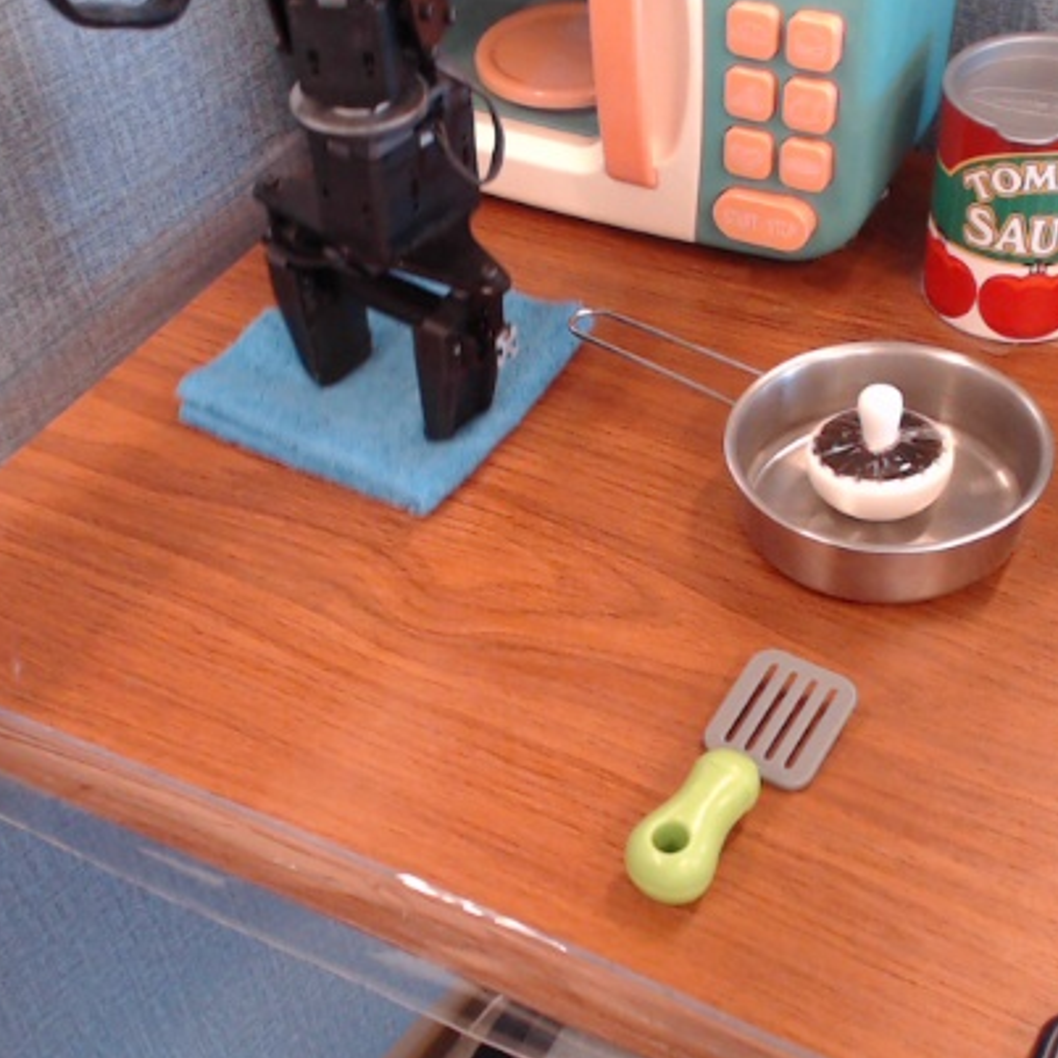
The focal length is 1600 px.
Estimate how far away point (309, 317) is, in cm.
53.6
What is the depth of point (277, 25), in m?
0.466
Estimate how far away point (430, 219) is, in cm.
50.5
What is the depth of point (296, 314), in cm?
53.2
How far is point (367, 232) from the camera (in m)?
0.493
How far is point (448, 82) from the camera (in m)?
0.491
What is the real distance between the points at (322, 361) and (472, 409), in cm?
5.9
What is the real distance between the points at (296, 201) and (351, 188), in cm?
4.6
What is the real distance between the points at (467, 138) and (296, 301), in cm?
7.9
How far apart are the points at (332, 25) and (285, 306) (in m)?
0.107
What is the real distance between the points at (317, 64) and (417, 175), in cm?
4.5
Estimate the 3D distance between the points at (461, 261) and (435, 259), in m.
0.008
